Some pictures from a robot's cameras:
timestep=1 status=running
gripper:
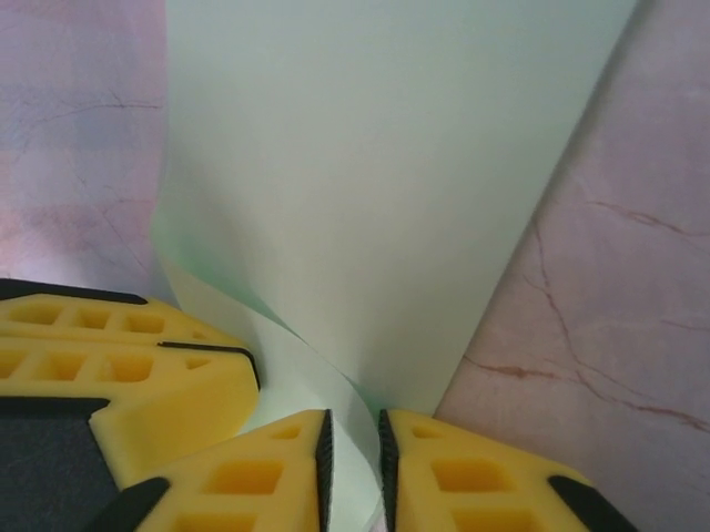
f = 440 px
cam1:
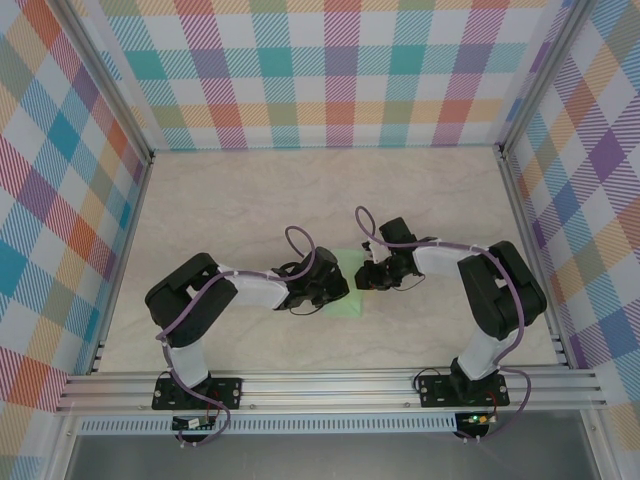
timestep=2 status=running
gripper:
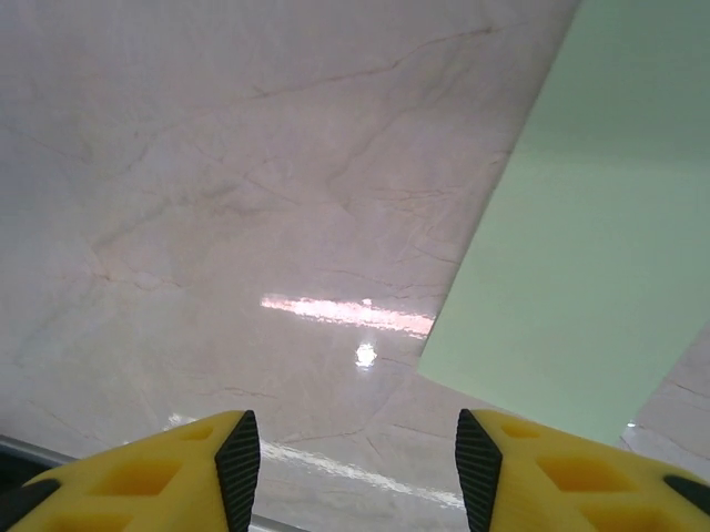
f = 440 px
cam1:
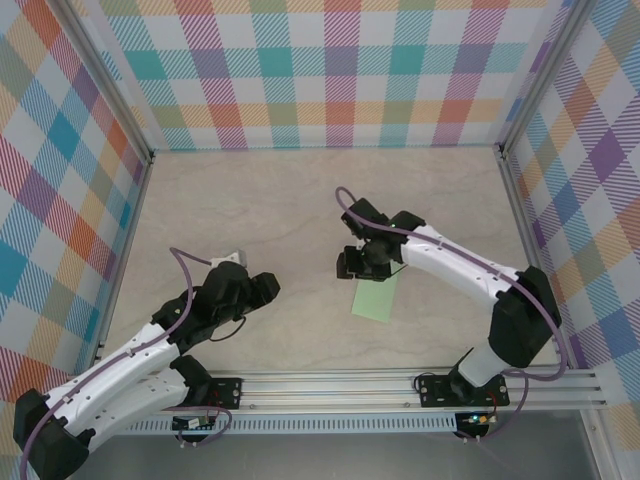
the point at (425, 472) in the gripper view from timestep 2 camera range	0.232 m
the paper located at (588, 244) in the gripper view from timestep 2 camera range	0.175 m
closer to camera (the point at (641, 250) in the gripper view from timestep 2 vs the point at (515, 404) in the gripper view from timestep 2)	the point at (641, 250) in the gripper view from timestep 2
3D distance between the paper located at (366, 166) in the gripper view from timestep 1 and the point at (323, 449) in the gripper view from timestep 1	0.052 m
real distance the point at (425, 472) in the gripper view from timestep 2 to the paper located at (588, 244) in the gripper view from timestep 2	0.144 m
